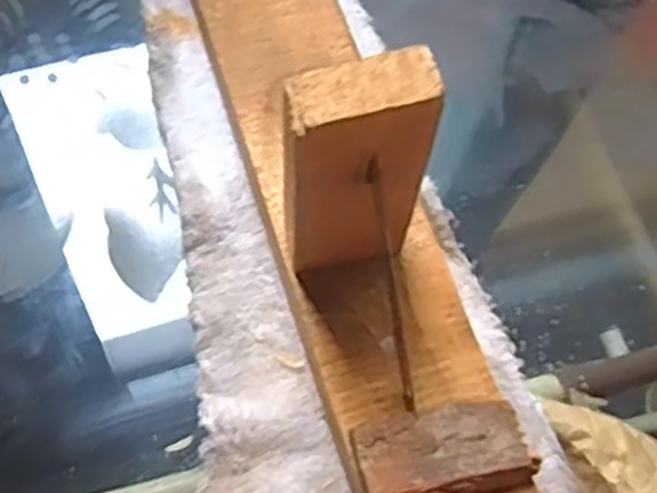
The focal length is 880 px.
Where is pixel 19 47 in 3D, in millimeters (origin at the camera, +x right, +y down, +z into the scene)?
(-140, -90, 392)

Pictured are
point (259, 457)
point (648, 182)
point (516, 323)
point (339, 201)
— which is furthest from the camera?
point (648, 182)

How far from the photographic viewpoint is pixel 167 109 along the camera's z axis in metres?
0.378

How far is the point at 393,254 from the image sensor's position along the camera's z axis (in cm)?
33.6

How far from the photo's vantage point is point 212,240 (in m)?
0.352

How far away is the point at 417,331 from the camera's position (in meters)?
0.326

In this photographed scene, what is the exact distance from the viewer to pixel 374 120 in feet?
0.818

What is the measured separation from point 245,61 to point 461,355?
0.150 metres

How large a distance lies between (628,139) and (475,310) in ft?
1.761

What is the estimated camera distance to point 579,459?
345 mm

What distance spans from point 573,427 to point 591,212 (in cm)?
43.2

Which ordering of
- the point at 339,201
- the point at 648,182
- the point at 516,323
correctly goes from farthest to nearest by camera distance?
1. the point at 648,182
2. the point at 516,323
3. the point at 339,201

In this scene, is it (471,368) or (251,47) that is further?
(251,47)

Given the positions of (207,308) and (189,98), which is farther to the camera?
(189,98)

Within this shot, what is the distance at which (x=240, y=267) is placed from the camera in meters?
0.351

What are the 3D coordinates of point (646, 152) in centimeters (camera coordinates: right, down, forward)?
(28.0, -8.3, 82.5)

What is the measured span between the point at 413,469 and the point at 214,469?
74mm

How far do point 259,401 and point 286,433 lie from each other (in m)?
0.016

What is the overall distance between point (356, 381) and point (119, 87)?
0.170 metres

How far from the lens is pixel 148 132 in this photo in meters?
0.377

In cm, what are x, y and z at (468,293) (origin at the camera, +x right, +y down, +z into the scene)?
(5.5, 1.9, 35.6)

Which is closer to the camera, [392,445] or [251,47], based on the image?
[392,445]

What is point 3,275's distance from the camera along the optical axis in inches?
13.62
